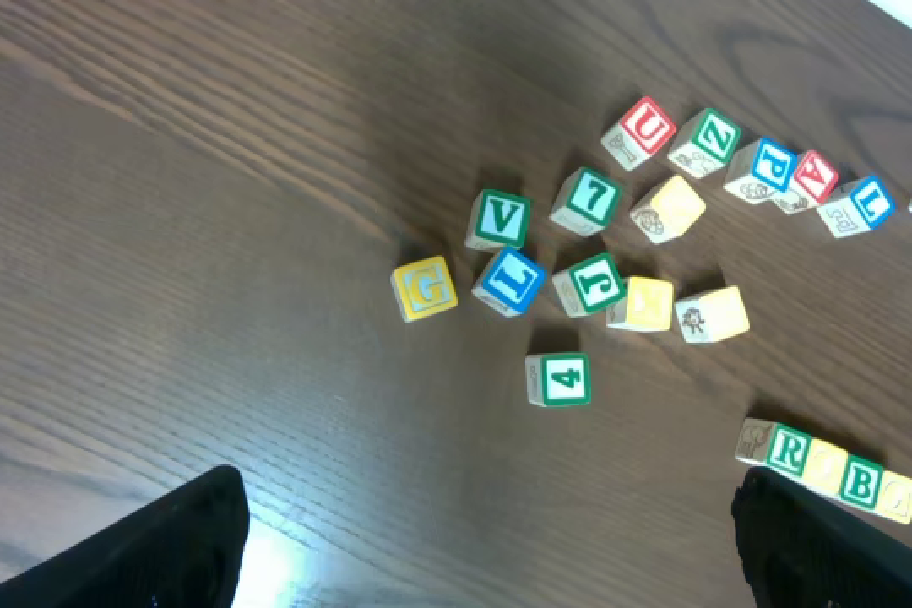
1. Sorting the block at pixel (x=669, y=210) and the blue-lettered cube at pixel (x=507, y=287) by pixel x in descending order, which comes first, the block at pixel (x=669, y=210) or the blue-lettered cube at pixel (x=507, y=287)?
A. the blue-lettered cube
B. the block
B. the block
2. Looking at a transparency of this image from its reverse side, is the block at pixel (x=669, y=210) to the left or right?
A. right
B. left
B. left
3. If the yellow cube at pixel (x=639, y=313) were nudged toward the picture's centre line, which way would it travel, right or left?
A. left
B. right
A. left
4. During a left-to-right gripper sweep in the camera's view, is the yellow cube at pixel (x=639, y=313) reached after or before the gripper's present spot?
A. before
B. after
B. after
